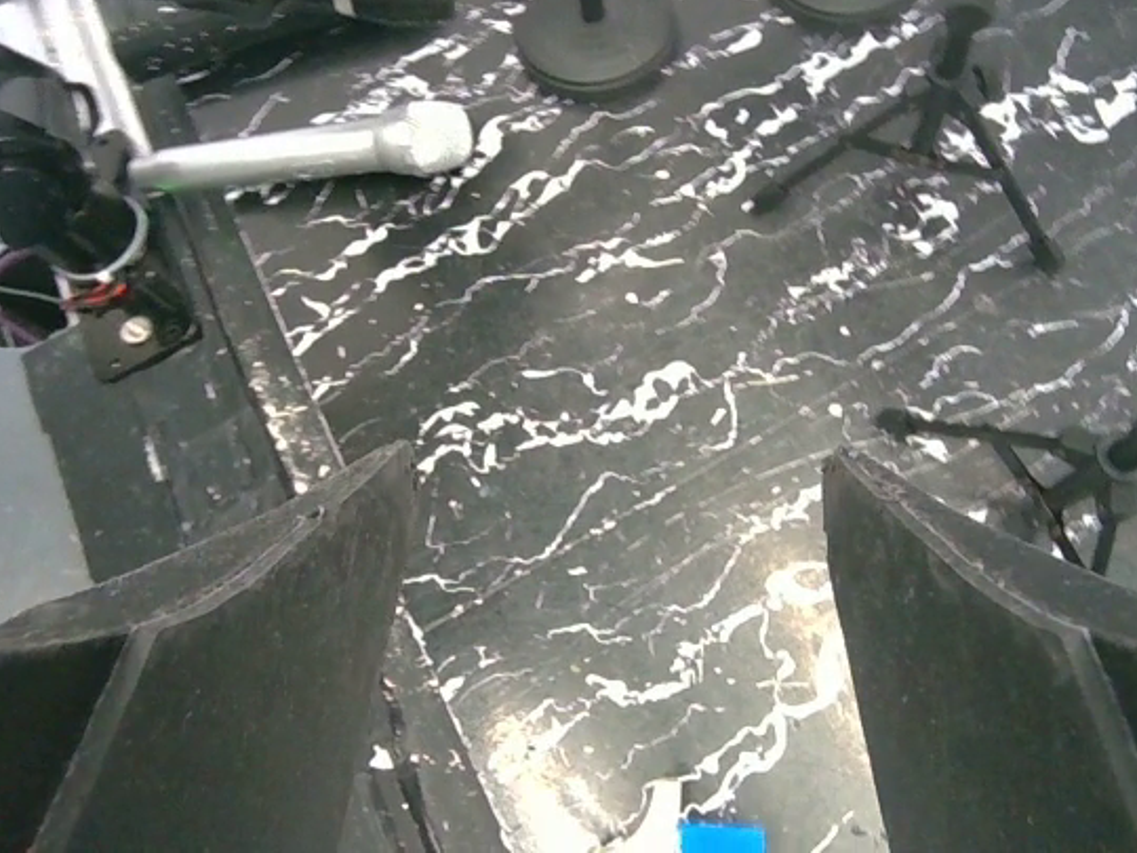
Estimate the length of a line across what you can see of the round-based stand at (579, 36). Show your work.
Real size ≈ 10.9 cm
Endpoints: (519, 50), (674, 16)
Size in pixels = √((674 − 519)² + (50 − 16)²) = 159 px
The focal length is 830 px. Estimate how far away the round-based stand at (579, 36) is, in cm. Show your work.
Distance = focal length × real size ÷ size in pixels = 830 × 10.9 ÷ 159 = 56.9 cm
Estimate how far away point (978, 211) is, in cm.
49.8
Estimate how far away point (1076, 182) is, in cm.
49.8
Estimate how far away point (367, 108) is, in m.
0.585
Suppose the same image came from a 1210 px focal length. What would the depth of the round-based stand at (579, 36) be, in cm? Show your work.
Distance = focal length × real size ÷ size in pixels = 1210 × 10.9 ÷ 159 = 82.9 cm
